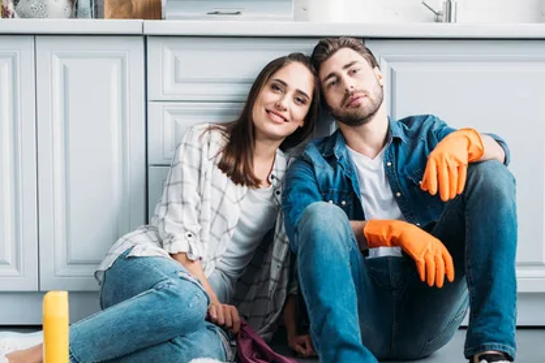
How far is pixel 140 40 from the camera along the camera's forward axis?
2.63 meters

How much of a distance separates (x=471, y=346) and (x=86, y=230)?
1272mm

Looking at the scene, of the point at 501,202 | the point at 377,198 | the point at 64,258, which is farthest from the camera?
the point at 64,258

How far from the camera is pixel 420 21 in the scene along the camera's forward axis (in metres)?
3.24

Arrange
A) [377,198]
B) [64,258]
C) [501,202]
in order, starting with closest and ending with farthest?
[501,202]
[377,198]
[64,258]

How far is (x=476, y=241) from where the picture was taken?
1.89 m

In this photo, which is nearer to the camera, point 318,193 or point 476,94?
point 318,193

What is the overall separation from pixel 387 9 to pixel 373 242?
143 cm

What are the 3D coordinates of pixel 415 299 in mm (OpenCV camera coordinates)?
(343, 285, 2104)

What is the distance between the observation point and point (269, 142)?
243 centimetres

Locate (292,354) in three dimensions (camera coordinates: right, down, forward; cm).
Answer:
(6, 47, 240)

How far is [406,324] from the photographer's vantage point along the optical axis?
2163mm

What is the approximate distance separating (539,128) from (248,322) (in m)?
1.04

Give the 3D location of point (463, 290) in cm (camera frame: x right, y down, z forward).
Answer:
(46, 26, 210)

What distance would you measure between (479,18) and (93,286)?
1.68m

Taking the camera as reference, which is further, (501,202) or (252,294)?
(252,294)

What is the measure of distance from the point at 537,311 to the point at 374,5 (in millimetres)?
1262

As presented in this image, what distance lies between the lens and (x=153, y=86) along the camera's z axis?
8.64 ft

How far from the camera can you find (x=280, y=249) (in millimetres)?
2356

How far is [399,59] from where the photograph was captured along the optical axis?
2610mm

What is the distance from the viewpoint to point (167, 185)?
7.88 ft

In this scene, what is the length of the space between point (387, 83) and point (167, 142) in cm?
68

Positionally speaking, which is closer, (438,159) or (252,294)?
(438,159)
